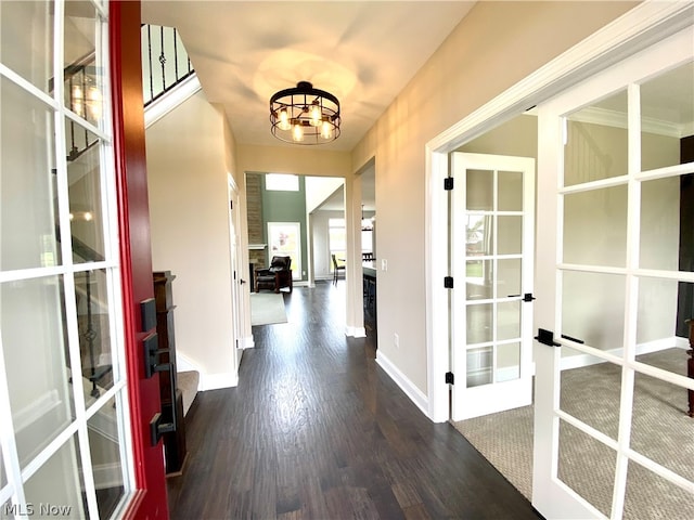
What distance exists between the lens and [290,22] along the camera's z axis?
173 cm

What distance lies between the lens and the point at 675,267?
0.99 metres

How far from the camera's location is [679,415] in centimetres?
153

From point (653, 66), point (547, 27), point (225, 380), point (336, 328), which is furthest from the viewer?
point (336, 328)

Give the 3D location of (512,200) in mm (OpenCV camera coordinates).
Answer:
(1321, -472, 2289)

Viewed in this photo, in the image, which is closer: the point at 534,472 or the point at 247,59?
the point at 534,472

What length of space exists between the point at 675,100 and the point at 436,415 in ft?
7.25

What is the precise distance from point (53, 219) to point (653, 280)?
1831 millimetres

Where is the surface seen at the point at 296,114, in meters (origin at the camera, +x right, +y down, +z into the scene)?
(-0.46, -1.33, 2.62)

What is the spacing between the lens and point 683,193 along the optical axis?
104 cm

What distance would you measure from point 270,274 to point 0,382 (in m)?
8.17

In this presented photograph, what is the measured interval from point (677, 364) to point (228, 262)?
3075 mm

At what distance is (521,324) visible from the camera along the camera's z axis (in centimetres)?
235

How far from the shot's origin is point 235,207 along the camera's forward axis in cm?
369

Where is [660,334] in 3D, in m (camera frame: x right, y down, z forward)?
(1.30, 0.31, 1.19)

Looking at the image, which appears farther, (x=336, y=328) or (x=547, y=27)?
(x=336, y=328)

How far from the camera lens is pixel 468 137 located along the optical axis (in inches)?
72.3

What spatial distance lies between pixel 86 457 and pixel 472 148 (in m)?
2.86

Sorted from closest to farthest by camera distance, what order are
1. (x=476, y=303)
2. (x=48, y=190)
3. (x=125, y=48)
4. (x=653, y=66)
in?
(x=48, y=190), (x=125, y=48), (x=653, y=66), (x=476, y=303)

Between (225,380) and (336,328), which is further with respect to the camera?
(336,328)

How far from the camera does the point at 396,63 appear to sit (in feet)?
7.06

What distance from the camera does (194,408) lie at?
2.50 metres

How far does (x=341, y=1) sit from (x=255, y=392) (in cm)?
307
